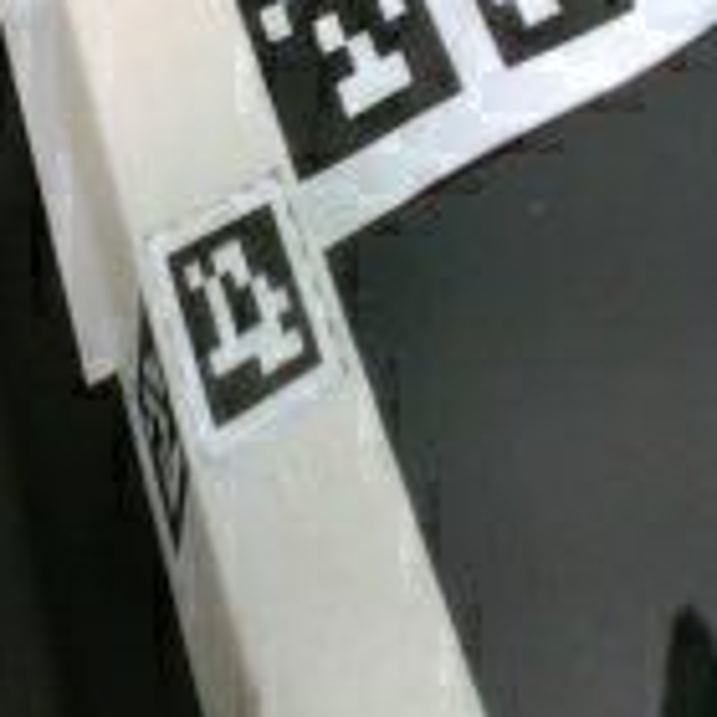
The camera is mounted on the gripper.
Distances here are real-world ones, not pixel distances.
point-to-point distance the spot at pixel (x=381, y=74)–the spot at pixel (x=402, y=38)	1 cm.
point-to-point distance the spot at pixel (x=627, y=709)–the spot at pixel (x=64, y=125)	13 cm.
point-to-point distance the spot at pixel (x=238, y=125)–the spot at pixel (x=330, y=140)	5 cm.
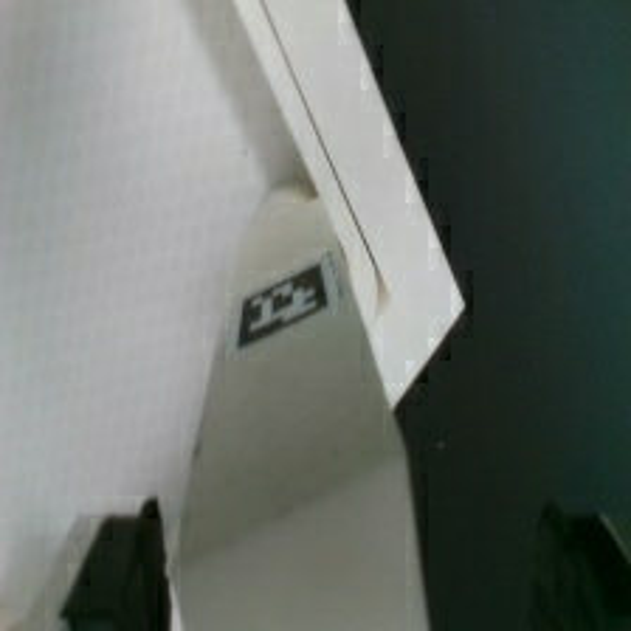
point-to-point distance the spot at pixel (x=201, y=83)–the spot at pixel (x=125, y=69)	3 cm.
point-to-point distance the spot at pixel (x=21, y=530)–the spot at pixel (x=212, y=457)	17 cm.
point-to-point distance the spot at pixel (x=271, y=235)–the spot at pixel (x=178, y=412)	7 cm.
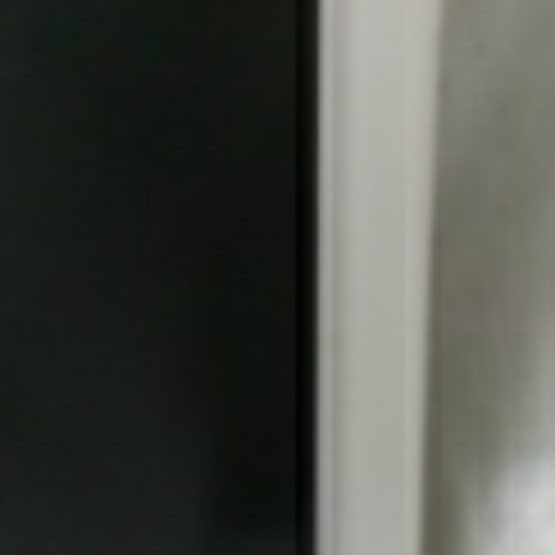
point-to-point distance the spot at pixel (x=270, y=143)–the spot at pixel (x=6, y=493)	4 cm.
point-to-point distance the spot at pixel (x=120, y=247)–the spot at pixel (x=29, y=188)	1 cm.
point-to-point distance the spot at pixel (x=261, y=161)–the spot at pixel (x=102, y=170)	2 cm.
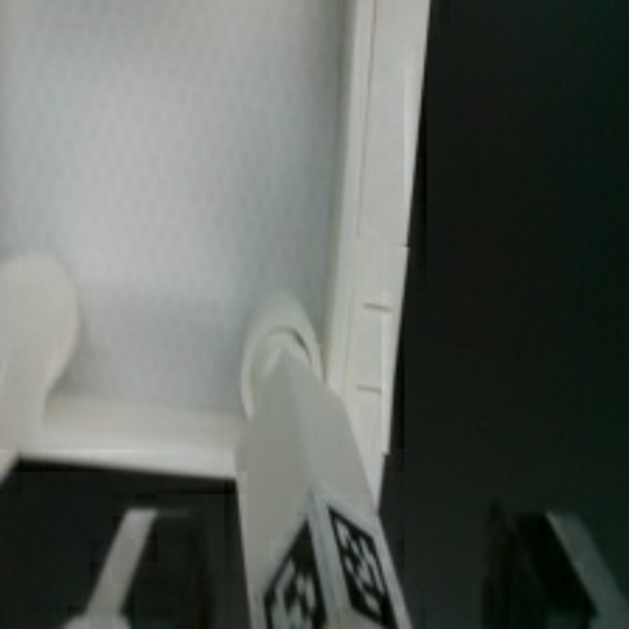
point-to-point distance the spot at pixel (x=315, y=262)–the spot at pixel (x=287, y=484)	8 cm.
point-to-point distance the spot at pixel (x=212, y=35)–the spot at pixel (x=481, y=346)	15 cm.
point-to-point distance the spot at pixel (x=341, y=332)–the spot at pixel (x=96, y=551)	13 cm.
